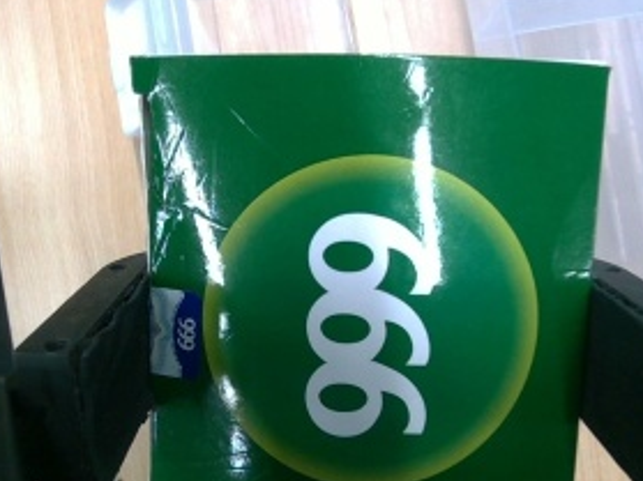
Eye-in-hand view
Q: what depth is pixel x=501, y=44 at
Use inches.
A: 11.7 in.
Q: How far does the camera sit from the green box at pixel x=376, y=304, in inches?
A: 3.1 in.
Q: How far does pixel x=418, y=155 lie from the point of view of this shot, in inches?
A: 3.0 in.
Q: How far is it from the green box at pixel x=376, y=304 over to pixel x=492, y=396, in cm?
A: 2.4 cm.
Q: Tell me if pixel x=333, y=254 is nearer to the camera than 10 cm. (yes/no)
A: Yes.
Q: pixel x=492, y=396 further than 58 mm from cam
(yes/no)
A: Yes.
